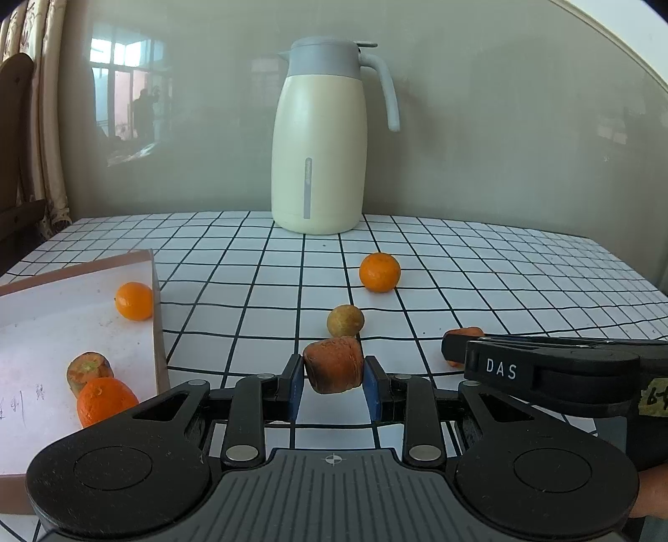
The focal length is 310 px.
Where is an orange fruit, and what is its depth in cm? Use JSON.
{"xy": [105, 399], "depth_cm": 12.2}
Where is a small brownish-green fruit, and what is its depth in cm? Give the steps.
Position in the image: (345, 320)
Opposite edges: (326, 321), (364, 319)
Size in pixels = sqrt((364 - 326)^2 + (321 - 319)^2) = 38 px
True size ≈ 2.8 cm
Distance from the camera = focal length * true size / size in pixels = 310 * 2.8 / 38 = 22.8 cm
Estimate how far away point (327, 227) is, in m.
0.407
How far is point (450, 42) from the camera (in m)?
0.388
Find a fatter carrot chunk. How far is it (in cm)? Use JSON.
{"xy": [333, 366], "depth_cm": 13.8}
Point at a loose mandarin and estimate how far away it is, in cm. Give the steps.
Position in the image: (379, 272)
Opposite edges: (358, 272), (401, 272)
Size in pixels = 401 - 358 = 43 px
True size ≈ 4.0 cm
Distance from the camera = focal length * true size / size in pixels = 310 * 4.0 / 43 = 28.8 cm
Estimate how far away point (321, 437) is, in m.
0.160
